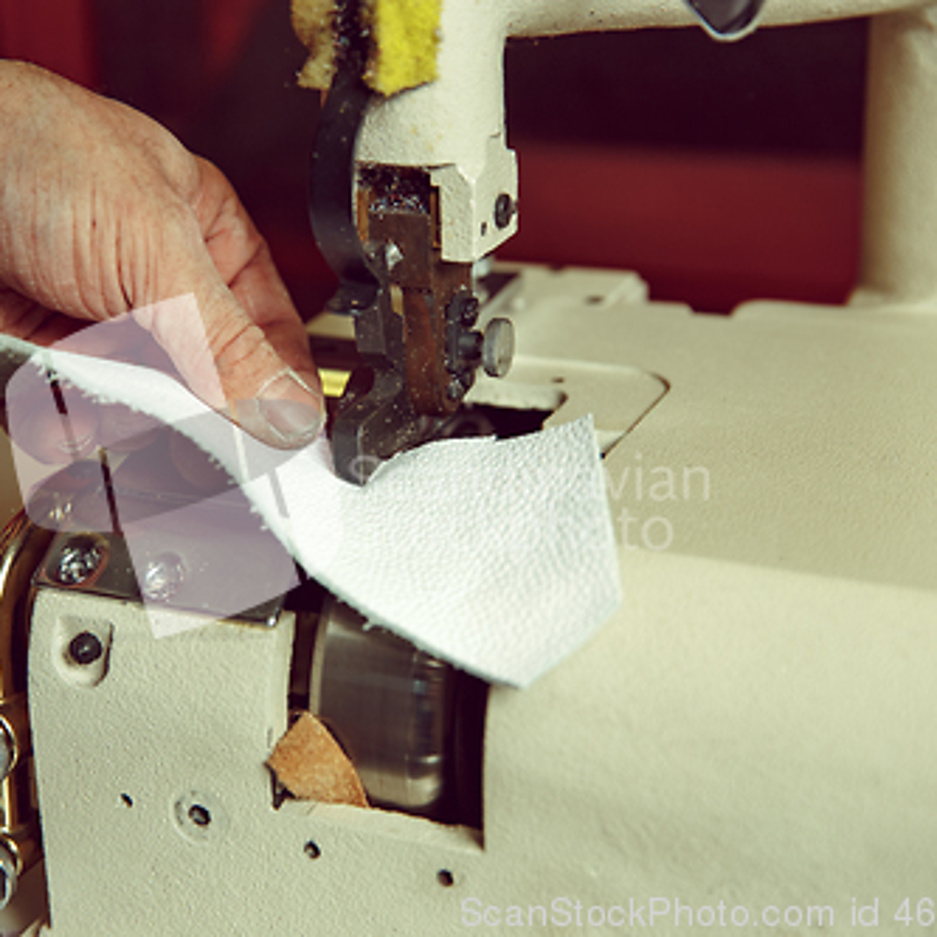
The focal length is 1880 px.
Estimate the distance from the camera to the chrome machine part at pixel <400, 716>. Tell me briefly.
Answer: Roughly 44.4 centimeters.
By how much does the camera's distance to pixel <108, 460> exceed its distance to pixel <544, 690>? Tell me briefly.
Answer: I'd say 7.1 centimeters.
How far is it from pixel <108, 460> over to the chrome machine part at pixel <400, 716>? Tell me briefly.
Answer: Around 10.6 centimeters.
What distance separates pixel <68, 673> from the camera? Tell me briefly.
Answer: It's about 47.2 centimeters away.
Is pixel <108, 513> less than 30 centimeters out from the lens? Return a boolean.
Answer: False
